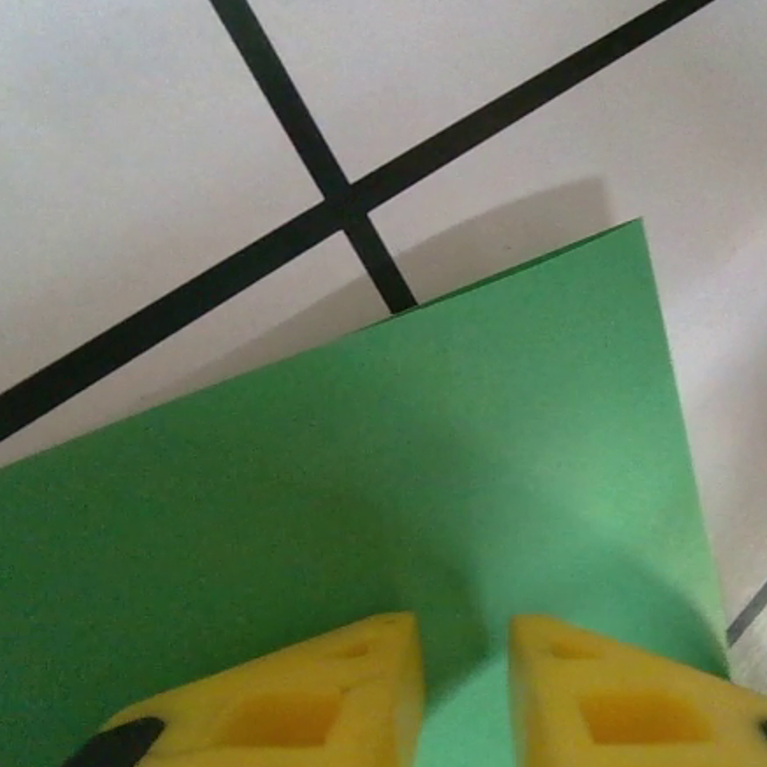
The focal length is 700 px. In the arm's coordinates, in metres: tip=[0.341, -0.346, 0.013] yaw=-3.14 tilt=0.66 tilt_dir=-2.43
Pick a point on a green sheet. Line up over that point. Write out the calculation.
Green sheet: at (467, 464)
Where the gripper would land: (453, 644)
Gap right in the image: about 0.001 m
Gap up in the image: about 0.025 m
Image right, in the arm's axes = (cos(yaw), sin(yaw)) = (cos(-3.14), sin(-3.14)) = (-1.000, -0.002)
Image up, in the arm's axes = (-sin(yaw), cos(yaw)) = (0.002, -1.000)
Move = gap right * image right + gap up * image up = 0.001 * (-1.000, -0.002) + 0.025 * (0.002, -1.000) = (-0.001, -0.025) m
New position = tip + move = (0.341, -0.346) + (-0.001, -0.025) = (0.340, -0.371) m
Length of the move = sqrt((-0.001)^2 + (-0.025)^2) = 0.025 m
Lined up before the move (within 0.02 m)? 0.025 >= 0.02, so no
